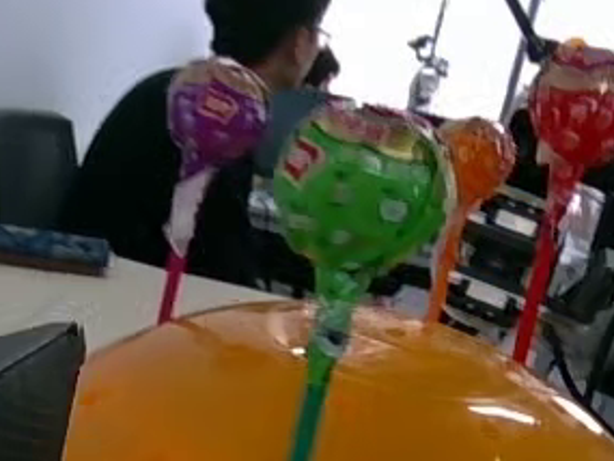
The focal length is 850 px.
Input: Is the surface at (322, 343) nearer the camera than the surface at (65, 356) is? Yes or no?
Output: no
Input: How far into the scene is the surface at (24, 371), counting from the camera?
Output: roughly 8.3 cm
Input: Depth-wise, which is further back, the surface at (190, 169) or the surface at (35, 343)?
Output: the surface at (190, 169)
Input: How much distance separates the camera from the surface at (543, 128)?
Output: roughly 20.9 cm
